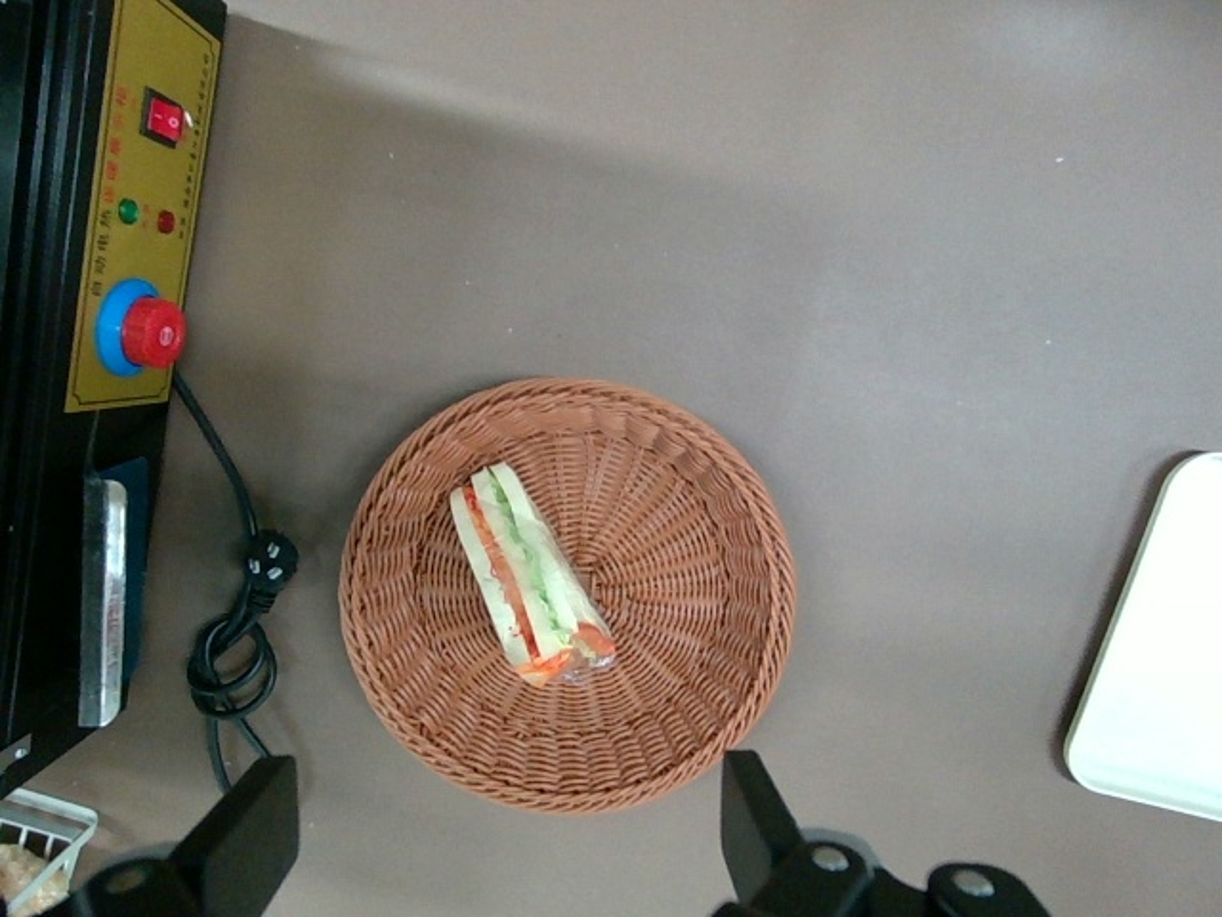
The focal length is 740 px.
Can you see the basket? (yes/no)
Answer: Yes
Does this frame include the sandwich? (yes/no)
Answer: Yes
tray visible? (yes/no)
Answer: Yes
